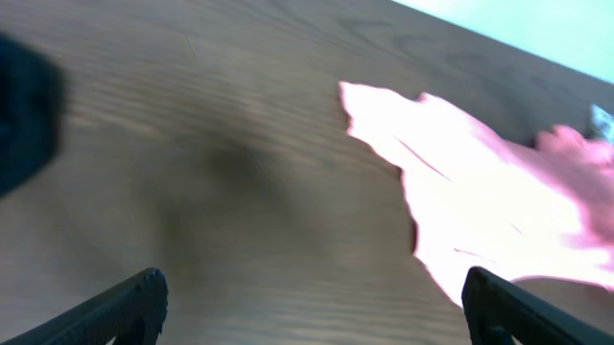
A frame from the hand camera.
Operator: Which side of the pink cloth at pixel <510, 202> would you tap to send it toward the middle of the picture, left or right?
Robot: right
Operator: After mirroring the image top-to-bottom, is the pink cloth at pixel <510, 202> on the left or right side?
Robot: right
